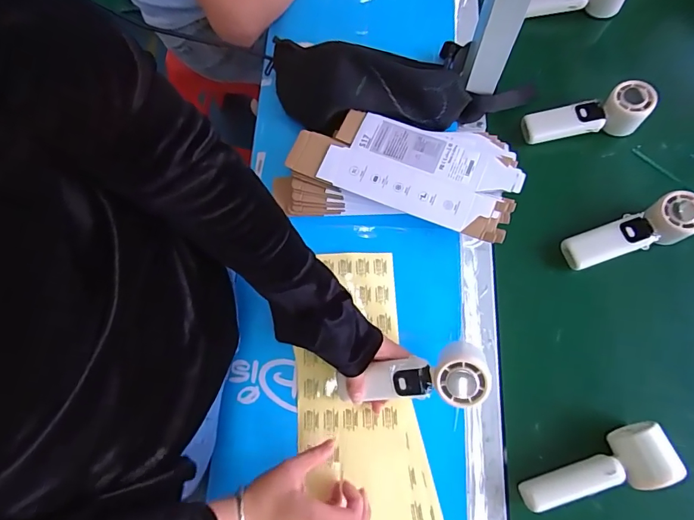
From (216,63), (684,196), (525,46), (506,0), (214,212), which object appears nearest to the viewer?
(214,212)

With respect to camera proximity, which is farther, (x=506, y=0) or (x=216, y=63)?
(x=216, y=63)

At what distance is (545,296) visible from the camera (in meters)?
0.579

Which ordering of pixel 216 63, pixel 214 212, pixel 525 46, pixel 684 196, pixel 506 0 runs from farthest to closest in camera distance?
pixel 216 63, pixel 525 46, pixel 684 196, pixel 506 0, pixel 214 212

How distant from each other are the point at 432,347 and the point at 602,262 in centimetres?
25.5

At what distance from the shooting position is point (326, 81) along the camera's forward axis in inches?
23.72

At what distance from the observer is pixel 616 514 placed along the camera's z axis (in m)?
0.494

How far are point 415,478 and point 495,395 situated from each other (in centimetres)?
13.5

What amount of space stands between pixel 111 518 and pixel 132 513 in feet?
0.057

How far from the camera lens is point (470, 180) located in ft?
1.828

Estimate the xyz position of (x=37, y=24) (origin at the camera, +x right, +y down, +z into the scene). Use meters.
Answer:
(-0.151, -0.115, 0.214)

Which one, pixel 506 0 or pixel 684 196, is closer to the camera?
pixel 506 0

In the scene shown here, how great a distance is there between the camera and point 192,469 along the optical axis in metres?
0.405

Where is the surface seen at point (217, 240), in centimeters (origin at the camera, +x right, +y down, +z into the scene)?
(-10.9, -1.6, 36.6)

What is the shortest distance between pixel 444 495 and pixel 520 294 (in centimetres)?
26.9

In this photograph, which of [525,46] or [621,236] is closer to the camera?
[621,236]

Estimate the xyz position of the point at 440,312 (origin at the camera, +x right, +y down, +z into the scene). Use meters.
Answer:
(0.121, 0.067, 0.564)

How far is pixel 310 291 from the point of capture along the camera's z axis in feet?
1.352

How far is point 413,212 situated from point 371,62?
224 mm

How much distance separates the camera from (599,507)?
48.7 cm

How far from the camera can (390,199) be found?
561 millimetres

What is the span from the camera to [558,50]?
0.762 meters

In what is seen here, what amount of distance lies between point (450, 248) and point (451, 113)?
0.188m
